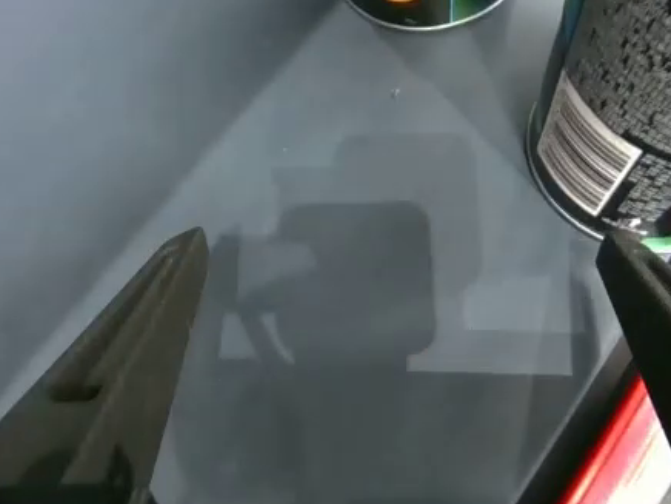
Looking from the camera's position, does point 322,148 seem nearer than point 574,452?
No

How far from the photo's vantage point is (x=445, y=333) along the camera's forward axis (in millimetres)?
137

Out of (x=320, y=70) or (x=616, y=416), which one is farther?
(x=320, y=70)

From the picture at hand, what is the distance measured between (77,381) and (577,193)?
0.385ft

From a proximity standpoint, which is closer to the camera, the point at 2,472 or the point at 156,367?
the point at 2,472

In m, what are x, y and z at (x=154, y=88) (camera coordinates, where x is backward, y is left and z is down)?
(-0.193, 0.067, -0.060)

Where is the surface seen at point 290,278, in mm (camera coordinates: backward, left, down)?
(-153, 14, 8)

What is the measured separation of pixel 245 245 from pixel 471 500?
97 mm

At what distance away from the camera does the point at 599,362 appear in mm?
126

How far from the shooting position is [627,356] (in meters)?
0.13

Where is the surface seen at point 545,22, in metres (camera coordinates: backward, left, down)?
(-0.164, -0.069, -0.075)

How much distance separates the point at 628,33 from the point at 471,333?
80mm

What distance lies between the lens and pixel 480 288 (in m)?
0.14

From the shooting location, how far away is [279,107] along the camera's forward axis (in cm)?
17.7

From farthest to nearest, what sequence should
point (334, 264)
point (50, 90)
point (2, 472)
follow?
point (50, 90), point (334, 264), point (2, 472)

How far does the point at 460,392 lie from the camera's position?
5.15 inches

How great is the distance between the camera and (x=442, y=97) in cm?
16.3

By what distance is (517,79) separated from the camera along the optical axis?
15.9cm

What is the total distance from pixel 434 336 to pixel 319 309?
0.03 metres

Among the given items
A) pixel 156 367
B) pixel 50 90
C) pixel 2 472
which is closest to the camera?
pixel 2 472

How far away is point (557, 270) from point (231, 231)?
99 mm

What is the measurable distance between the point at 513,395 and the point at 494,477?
2.1 cm

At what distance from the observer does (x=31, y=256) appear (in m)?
0.18
